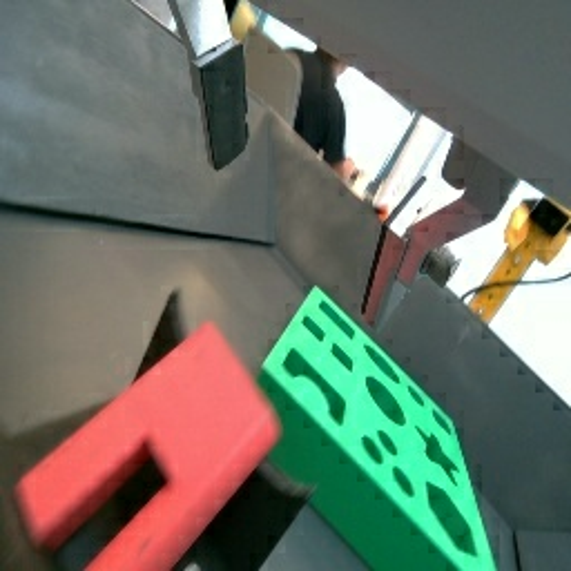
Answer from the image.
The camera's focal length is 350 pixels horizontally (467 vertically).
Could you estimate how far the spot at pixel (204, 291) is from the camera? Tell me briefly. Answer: The depth of the spot at pixel (204, 291) is 398 mm.
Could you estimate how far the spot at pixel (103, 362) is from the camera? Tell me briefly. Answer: The depth of the spot at pixel (103, 362) is 249 mm.
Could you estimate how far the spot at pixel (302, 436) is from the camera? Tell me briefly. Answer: The depth of the spot at pixel (302, 436) is 274 mm.
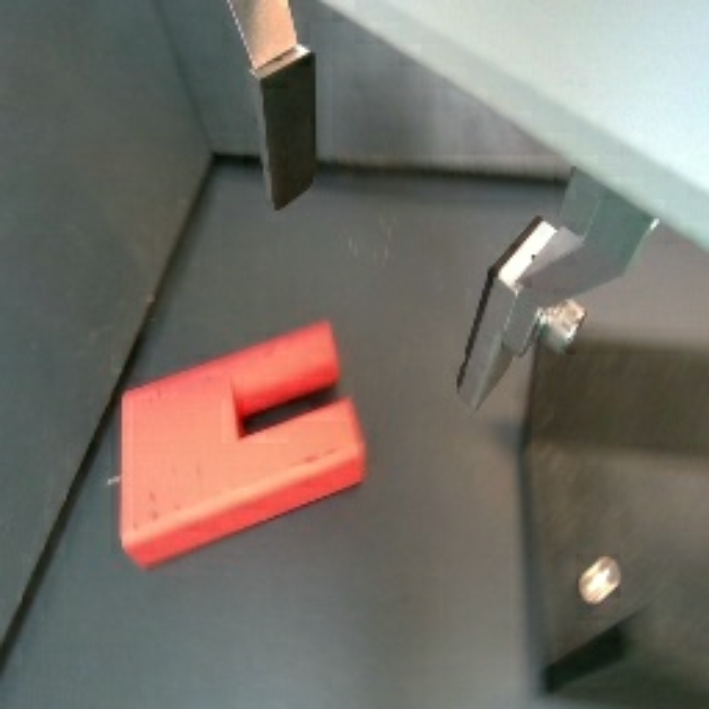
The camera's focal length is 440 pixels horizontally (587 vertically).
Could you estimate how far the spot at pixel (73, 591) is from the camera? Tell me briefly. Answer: The depth of the spot at pixel (73, 591) is 185 mm.
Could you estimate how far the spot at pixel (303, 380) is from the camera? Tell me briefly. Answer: The depth of the spot at pixel (303, 380) is 208 mm.
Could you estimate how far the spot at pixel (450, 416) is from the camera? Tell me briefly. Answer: The depth of the spot at pixel (450, 416) is 214 mm.
